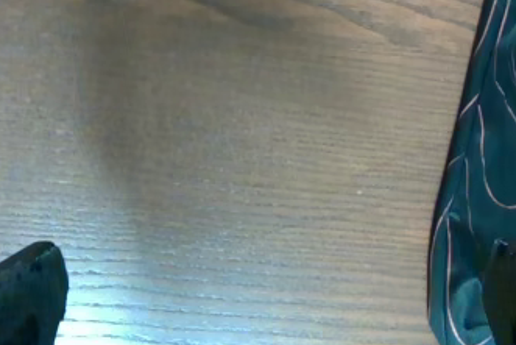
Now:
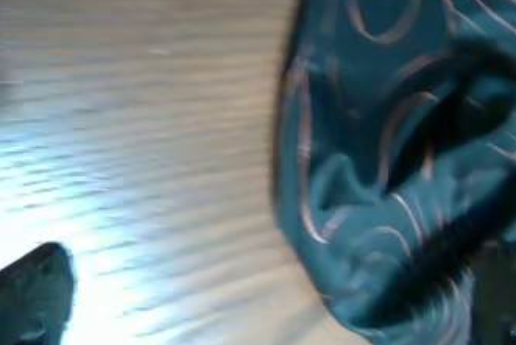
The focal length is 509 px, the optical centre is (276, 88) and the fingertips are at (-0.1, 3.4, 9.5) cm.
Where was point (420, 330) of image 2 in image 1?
out of view
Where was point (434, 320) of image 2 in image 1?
out of view
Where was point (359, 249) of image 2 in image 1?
out of view
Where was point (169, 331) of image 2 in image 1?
out of view
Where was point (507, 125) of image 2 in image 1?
out of view
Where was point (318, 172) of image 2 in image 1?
[459, 289]
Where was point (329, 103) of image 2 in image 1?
[468, 243]
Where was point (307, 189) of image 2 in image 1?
[452, 302]
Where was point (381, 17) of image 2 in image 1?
[508, 191]
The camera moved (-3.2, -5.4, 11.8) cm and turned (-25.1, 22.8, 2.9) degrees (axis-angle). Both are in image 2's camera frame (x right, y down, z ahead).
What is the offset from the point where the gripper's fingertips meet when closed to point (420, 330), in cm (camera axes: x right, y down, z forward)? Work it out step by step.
Same point in image 1: out of view, so can't triangulate
Depth by eye ≈ 23.3 cm
Right of the camera = (x − centre x) × depth / focal length = (420 − 276) × 23.3 / 509 = 6.6 cm
Down from the camera = (y − centre y) × depth / focal length = (330 − 88) × 23.3 / 509 = 11.1 cm
Offset = (right, down, depth) − fingertips = (6.6, 11.1, 23.3) − (-0.1, 3.4, 9.5) = (6.7, 7.7, 13.8) cm
Between the fingers? no
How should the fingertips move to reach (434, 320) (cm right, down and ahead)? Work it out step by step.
Same point in image 1: out of view, so can't triangulate
Depth by eye ≈ 23.6 cm
Right of the camera ≈ 7.4 cm
Down from the camera ≈ 10.9 cm
Offset = (right, down, depth) − fingertips = (7.4, 10.9, 23.6) − (-0.1, 3.4, 9.5) = (7.5, 7.5, 14.1) cm
Between the fingers? no
